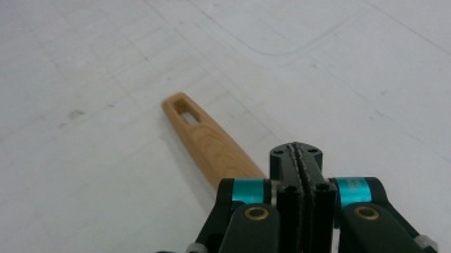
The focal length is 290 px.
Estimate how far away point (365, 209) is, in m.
0.070
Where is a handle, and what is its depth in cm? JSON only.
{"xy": [206, 140], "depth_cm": 15.0}
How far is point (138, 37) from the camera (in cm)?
19.8
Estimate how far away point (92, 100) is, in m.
0.174
